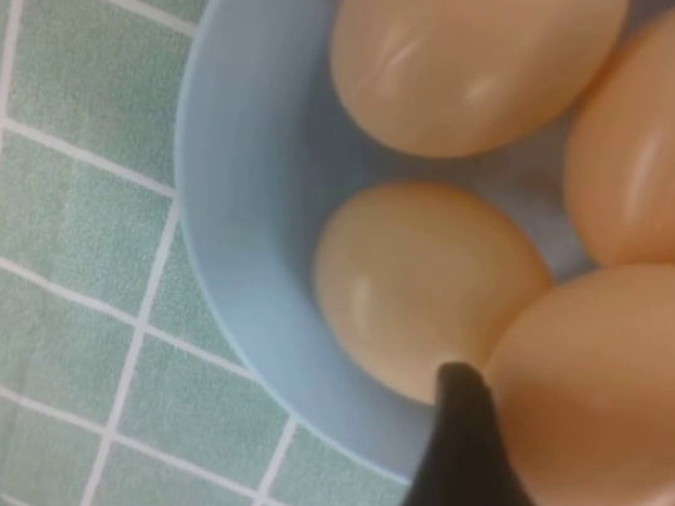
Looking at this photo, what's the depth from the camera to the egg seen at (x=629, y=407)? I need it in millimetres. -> Approx. 105 millimetres.
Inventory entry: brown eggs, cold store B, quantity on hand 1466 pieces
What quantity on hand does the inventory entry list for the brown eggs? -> The entry lists 1466 pieces on hand.
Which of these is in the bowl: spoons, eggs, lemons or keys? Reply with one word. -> Eggs
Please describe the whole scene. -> A light blue bowl holding several brown eggs sits on a green cloth with a grid of white lines. A dark, blurry gripper tip reaches in from the bottom edge, next to the egg at the lower right.
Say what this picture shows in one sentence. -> The picture shows a close view from above of brown eggs in a pale blue bowl on a green and white checked cloth, with a dark gripper tip at the bottom.
